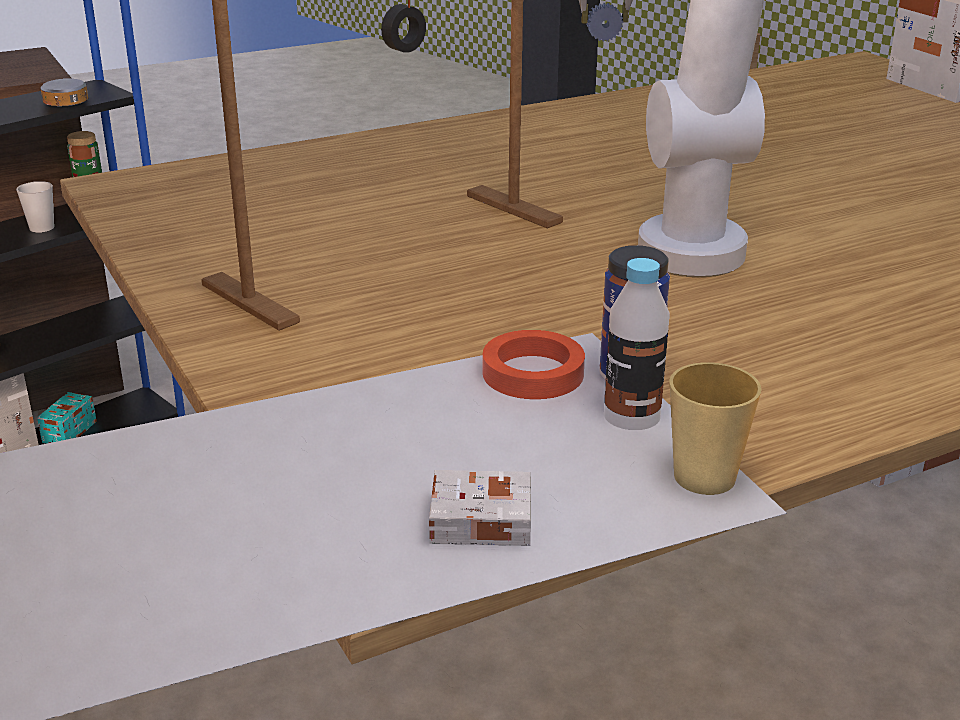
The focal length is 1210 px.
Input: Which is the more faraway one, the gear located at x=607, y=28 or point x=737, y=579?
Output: Point x=737, y=579
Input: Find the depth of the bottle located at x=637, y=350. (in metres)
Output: About 1.14 m
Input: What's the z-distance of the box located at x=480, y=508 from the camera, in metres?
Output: About 1.02 m
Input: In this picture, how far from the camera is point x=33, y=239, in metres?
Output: About 2.38 m
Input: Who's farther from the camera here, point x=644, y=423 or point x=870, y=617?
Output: Point x=870, y=617
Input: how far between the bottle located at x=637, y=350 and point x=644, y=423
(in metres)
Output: About 0.08 m
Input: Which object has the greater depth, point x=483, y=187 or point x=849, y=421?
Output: Point x=483, y=187
